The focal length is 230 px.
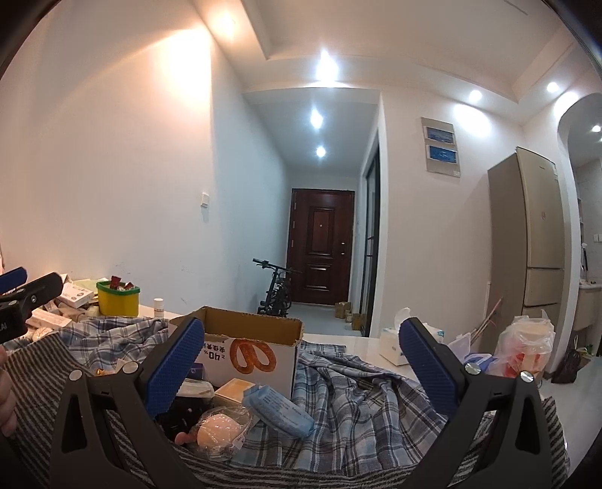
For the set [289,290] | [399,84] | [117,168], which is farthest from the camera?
[289,290]

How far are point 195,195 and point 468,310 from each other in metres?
2.143

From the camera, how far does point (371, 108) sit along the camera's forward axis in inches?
74.08

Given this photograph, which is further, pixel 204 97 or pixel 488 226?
pixel 488 226

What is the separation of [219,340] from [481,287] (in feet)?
6.198

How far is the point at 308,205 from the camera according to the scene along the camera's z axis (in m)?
4.316

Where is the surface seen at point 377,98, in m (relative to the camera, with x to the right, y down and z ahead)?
(0.699, -1.377, 1.673)

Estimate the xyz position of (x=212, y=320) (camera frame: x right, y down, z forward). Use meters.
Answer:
(-0.178, 0.141, 0.434)

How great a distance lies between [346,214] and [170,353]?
429.1 centimetres

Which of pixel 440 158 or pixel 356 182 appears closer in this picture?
pixel 440 158

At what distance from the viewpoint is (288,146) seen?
3103 mm

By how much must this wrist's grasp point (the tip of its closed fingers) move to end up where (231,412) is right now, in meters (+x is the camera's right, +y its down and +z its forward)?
(-0.071, 0.129, 0.059)

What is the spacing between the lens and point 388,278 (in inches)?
59.58

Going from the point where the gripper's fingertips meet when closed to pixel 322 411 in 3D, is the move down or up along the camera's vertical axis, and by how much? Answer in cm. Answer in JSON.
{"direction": "down", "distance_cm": 16.5}

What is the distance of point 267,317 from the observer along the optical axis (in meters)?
0.421

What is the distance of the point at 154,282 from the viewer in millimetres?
1033

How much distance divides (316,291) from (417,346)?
165.78 inches

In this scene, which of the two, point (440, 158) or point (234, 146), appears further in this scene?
point (234, 146)

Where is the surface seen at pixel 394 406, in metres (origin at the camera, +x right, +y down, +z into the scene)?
(0.125, 0.205, 0.238)

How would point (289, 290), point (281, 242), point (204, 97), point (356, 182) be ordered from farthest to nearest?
1. point (356, 182)
2. point (281, 242)
3. point (289, 290)
4. point (204, 97)

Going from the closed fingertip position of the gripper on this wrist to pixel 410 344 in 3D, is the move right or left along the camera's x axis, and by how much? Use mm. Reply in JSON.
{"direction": "right", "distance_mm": 49}

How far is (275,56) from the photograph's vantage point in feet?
4.452

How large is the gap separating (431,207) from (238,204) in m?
1.641

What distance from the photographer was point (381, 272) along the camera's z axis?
1.617 m

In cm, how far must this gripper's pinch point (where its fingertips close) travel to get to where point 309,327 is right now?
294.2

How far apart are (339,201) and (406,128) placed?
8.935ft

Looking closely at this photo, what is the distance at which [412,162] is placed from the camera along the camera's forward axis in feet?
4.931
